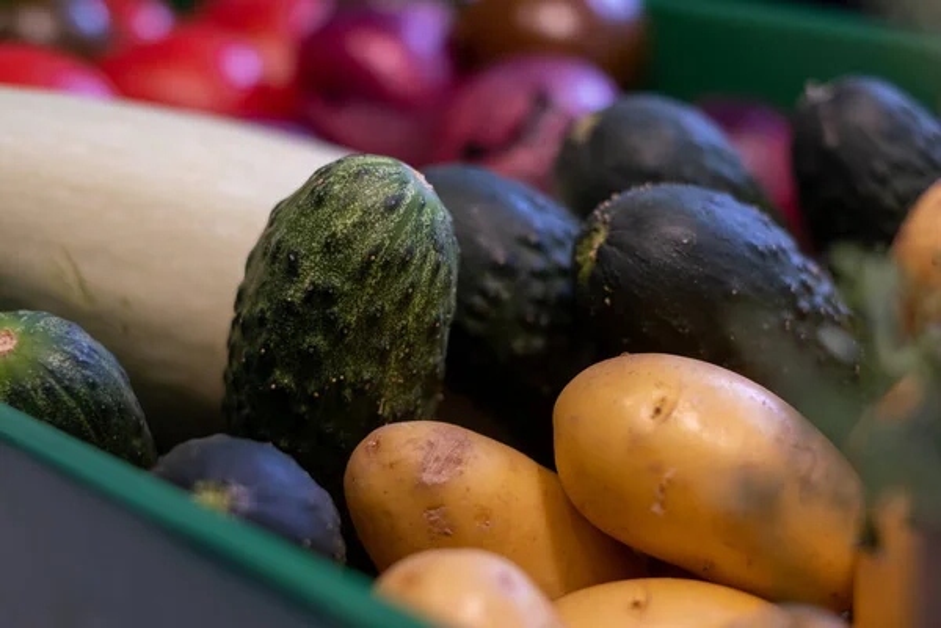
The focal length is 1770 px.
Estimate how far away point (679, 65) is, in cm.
79.2
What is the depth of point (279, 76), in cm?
78.1
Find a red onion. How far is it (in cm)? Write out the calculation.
Position in the image: (521, 113)
Opposite edges: (435, 156), (606, 74)
Size in pixels = √((606 − 435)² + (156 − 74)²) = 190 px
True size ≈ 7.0 cm
Distance = focal length × true size ÷ size in pixels = 1770 × 7.0 ÷ 190 = 65.2 cm
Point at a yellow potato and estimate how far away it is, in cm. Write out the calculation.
Position in the image: (711, 476)
Opposite edges: (560, 394), (852, 558)
Size in pixels = √((852 − 560)² + (558 − 394)²) = 335 px
True size ≈ 7.5 cm
Distance = focal length × true size ÷ size in pixels = 1770 × 7.5 ÷ 335 = 39.6 cm
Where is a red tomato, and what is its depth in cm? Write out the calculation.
Position in the image: (192, 69)
Opposite edges: (101, 66), (262, 71)
Size in pixels = √((262 − 101)² + (71 − 66)²) = 161 px
True size ≈ 6.7 cm
Distance = focal length × true size ÷ size in pixels = 1770 × 6.7 ÷ 161 = 73.7 cm
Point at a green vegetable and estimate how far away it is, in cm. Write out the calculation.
Position in the image: (344, 313)
Opposite edges: (297, 457), (394, 162)
Size in pixels = √((394 − 297)² + (457 − 162)²) = 311 px
True size ≈ 7.7 cm
Distance = focal length × true size ÷ size in pixels = 1770 × 7.7 ÷ 311 = 43.8 cm
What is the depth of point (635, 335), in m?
0.449
